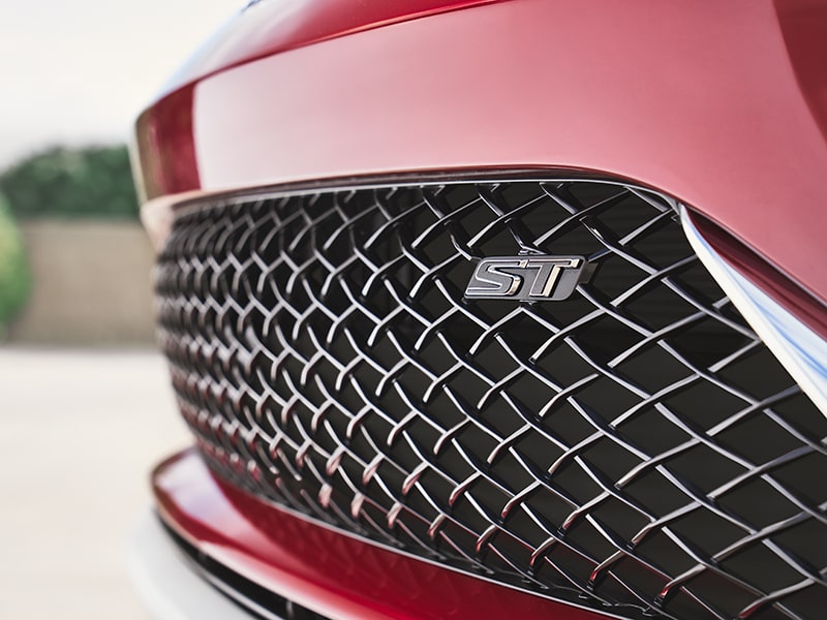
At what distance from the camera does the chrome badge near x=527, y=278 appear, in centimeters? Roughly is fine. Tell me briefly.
I'd say 78 centimeters.
